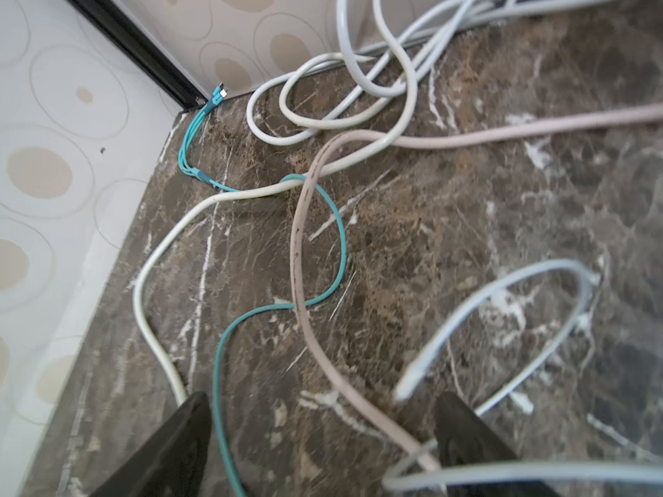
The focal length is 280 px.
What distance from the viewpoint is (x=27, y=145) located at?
31.9 centimetres

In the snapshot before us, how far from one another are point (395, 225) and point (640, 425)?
0.481 feet

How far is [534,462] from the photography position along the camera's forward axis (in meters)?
0.13

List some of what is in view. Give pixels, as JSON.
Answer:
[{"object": "pinkish cable", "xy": [297, 275]}, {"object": "thin white cable", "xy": [544, 268]}]

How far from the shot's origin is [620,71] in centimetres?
17.3

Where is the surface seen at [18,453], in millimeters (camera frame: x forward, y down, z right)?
(327, 235, -384)

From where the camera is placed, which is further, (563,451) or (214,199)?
(214,199)

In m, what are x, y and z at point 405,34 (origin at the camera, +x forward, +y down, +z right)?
(0.250, -0.179, 0.065)

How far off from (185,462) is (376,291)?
14.1 centimetres

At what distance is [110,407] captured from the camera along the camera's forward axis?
0.28 metres

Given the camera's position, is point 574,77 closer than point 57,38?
Yes

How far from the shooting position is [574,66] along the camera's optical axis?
0.19 meters

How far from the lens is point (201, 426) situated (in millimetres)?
84

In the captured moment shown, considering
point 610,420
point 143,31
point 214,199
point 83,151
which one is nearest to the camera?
point 610,420

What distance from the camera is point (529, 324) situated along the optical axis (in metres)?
0.15

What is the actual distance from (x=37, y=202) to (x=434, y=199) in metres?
0.45

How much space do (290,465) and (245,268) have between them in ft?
0.48

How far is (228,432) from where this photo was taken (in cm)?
20.8
